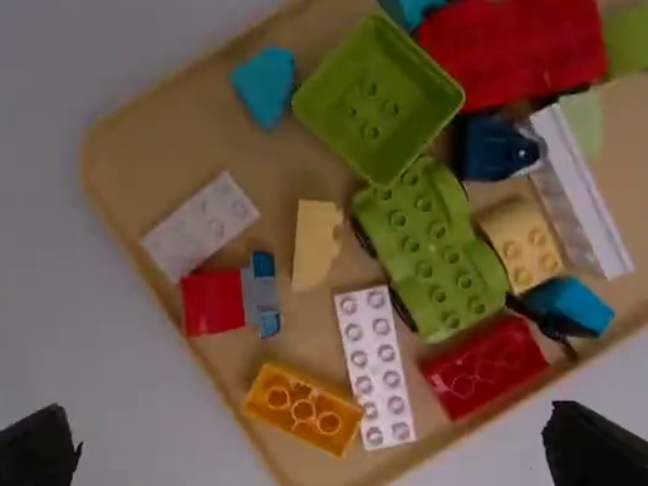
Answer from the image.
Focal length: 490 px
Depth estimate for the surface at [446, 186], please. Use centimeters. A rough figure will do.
~26 cm
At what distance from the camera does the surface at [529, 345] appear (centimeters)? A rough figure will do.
~28 cm
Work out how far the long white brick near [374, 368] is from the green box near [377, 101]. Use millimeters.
~150 mm
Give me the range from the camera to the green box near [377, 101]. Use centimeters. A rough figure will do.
~26 cm
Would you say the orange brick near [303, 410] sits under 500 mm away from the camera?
Yes
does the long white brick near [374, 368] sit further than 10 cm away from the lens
Yes
